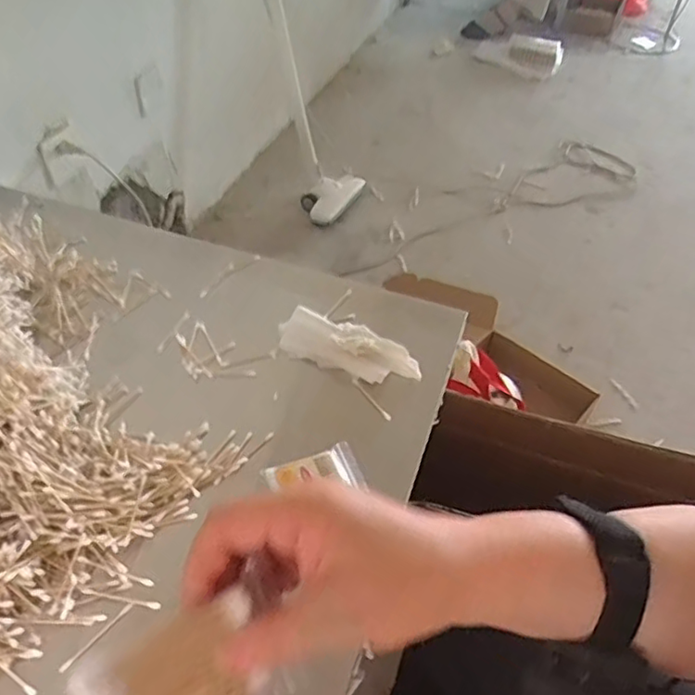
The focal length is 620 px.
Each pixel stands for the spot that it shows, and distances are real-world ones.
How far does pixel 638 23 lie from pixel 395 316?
2263 mm

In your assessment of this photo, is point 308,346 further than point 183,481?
Yes

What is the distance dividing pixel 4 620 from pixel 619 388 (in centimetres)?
115.5

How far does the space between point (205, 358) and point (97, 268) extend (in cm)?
22.5

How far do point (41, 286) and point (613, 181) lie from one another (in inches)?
61.75

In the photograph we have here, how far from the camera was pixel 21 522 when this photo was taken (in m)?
0.560

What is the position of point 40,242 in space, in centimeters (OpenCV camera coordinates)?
(-42.0, -14.4, 84.9)

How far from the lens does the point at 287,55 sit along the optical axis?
1.497 meters

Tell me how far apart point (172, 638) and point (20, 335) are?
52.6cm

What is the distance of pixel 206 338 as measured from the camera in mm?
767

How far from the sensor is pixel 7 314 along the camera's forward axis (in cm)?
66.5

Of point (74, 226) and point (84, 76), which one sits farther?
point (84, 76)

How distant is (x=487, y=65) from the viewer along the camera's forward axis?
2.140 meters

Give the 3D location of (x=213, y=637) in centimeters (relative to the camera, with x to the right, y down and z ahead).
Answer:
(-5.6, 12.2, 26.0)

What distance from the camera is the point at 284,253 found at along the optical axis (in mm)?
1647

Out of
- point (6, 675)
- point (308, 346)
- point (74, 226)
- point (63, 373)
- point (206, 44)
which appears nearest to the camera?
point (6, 675)

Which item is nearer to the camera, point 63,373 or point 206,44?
point 63,373

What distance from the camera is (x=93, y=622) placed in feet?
1.753

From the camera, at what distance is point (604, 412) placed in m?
1.250

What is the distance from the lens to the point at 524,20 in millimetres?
2501

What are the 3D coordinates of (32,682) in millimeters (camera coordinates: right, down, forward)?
(-254, 271, 501)

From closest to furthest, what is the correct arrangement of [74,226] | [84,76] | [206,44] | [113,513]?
1. [113,513]
2. [74,226]
3. [84,76]
4. [206,44]

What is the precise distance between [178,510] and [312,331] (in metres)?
0.265
